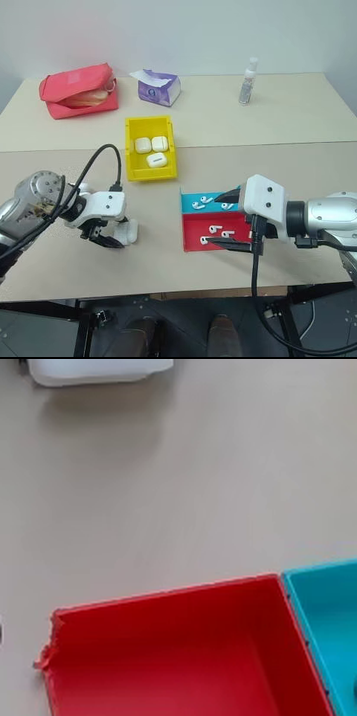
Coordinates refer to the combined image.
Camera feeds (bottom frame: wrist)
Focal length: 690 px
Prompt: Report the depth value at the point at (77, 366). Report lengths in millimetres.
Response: approximately 268 mm

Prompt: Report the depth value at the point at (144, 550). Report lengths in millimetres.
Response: approximately 247 mm

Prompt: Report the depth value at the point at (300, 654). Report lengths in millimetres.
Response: approximately 203 mm

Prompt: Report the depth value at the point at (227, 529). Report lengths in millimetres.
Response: approximately 259 mm

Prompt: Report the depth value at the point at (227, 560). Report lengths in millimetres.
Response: approximately 251 mm

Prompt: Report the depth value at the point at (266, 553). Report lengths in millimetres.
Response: approximately 256 mm

